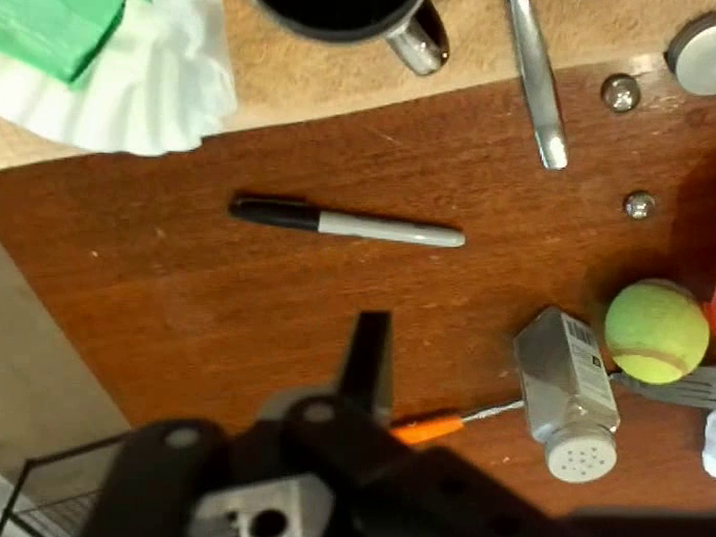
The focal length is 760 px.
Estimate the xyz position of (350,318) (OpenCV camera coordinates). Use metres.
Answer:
(-0.004, 0.032, 0.500)

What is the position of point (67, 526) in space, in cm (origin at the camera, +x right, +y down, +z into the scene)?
(-74.4, 66.9, 208.7)

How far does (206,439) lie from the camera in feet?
0.36

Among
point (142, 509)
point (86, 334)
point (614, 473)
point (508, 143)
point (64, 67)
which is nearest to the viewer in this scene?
point (142, 509)

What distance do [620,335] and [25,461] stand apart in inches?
72.05

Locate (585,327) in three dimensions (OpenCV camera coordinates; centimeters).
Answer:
(14.9, 3.9, 48.6)

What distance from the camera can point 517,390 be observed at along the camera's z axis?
543mm

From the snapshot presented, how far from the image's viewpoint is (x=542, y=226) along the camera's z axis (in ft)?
1.47

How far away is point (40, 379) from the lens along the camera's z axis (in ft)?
5.75

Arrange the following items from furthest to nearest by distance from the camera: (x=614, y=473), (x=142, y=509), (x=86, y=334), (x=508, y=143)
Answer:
(x=614, y=473), (x=86, y=334), (x=508, y=143), (x=142, y=509)

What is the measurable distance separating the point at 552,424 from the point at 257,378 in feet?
0.69

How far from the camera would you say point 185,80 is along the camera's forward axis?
1.198ft

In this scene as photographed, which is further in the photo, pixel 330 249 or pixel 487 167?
pixel 330 249

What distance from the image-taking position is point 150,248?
0.47m

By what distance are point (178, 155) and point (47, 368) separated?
1.45 m

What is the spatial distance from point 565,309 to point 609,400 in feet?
0.23

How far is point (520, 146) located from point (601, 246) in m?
0.09

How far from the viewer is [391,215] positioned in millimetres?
447

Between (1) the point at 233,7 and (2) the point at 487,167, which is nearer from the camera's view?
(1) the point at 233,7

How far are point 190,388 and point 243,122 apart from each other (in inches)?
8.64

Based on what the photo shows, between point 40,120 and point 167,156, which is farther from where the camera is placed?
point 167,156

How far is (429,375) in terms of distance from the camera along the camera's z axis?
20.98 inches

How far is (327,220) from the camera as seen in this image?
440mm
